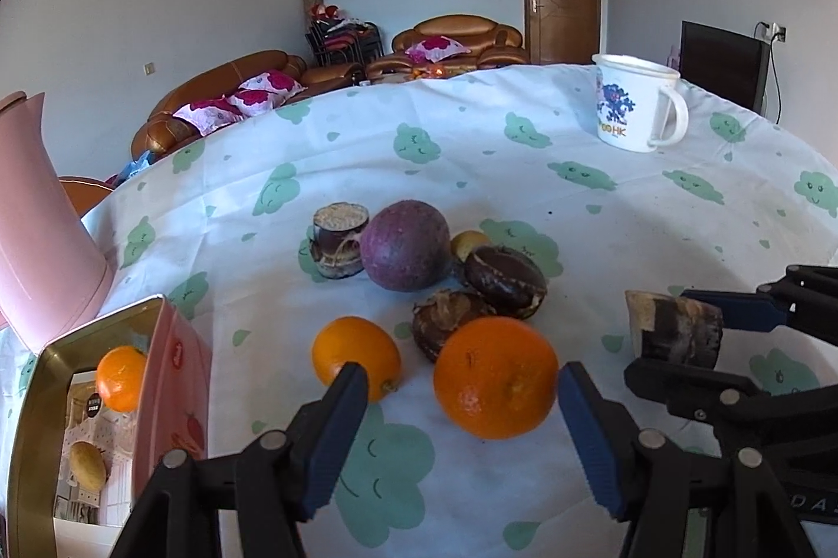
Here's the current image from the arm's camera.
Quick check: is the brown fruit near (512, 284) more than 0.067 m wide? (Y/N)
N
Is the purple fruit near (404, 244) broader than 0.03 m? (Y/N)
Y
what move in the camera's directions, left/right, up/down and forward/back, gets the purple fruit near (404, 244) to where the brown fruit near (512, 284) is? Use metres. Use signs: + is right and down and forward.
0.051, 0.019, -0.012
